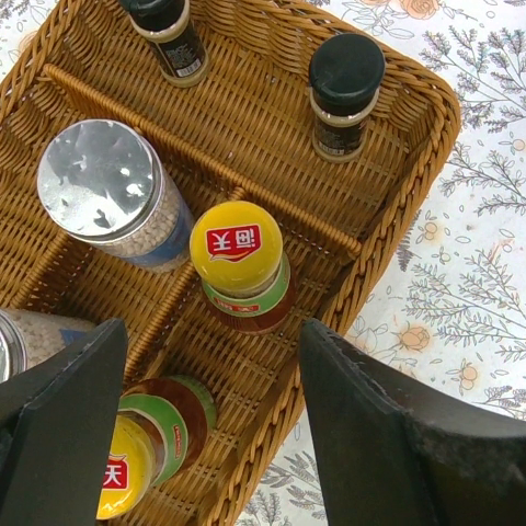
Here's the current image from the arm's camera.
Not the length, the width: how wide is the black lid at 349,59, in mm? -> Around 39mm
Is the yellow cap at 236,241's width bigger than 80mm? Answer yes or no. -> No
Looking at this photo, what's the depth of the black lid at 349,59, in mm? -> Around 258mm
